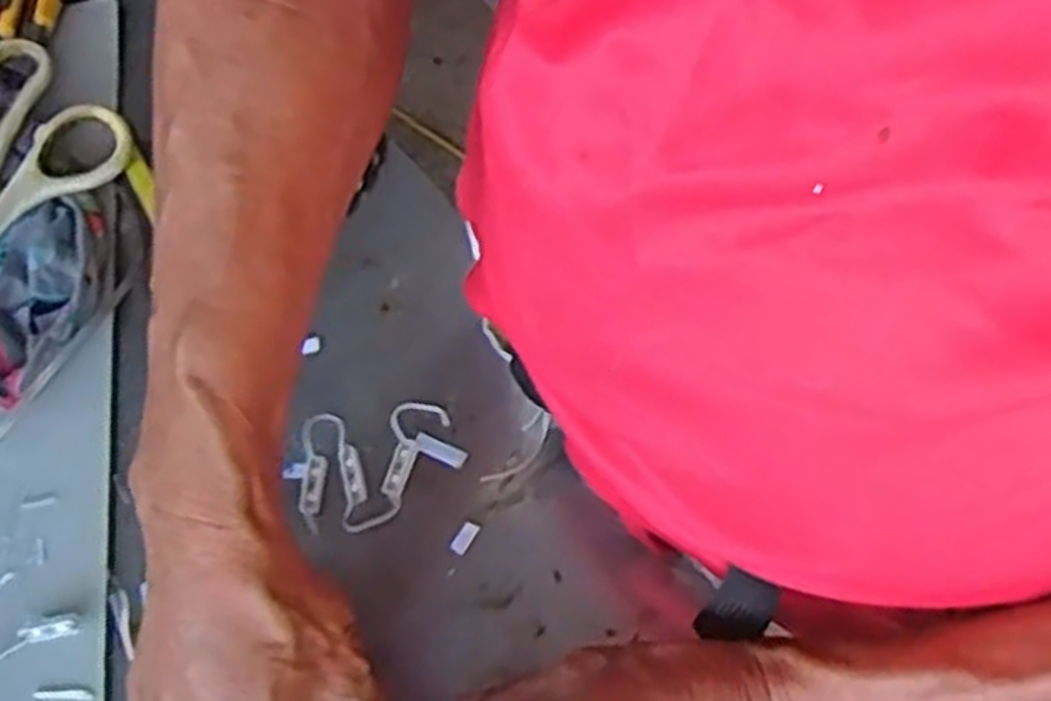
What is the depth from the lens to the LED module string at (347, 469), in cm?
48.3
